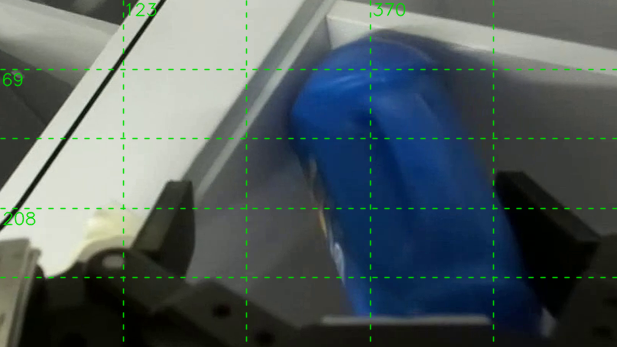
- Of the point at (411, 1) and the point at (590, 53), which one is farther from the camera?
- The point at (411, 1).
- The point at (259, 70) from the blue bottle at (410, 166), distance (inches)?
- Roughly 2.4 in.
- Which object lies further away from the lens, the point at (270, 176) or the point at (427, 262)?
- The point at (270, 176).
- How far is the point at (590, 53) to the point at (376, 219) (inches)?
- Roughly 3.0 in.
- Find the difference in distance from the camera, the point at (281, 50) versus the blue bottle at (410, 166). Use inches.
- Roughly 1.4 in.
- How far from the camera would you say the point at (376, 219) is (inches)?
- Roughly 6.1 in.
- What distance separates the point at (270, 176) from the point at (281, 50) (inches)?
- Roughly 1.8 in.
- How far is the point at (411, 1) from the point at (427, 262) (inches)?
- Roughly 6.5 in.
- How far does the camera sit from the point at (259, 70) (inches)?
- Roughly 7.2 in.
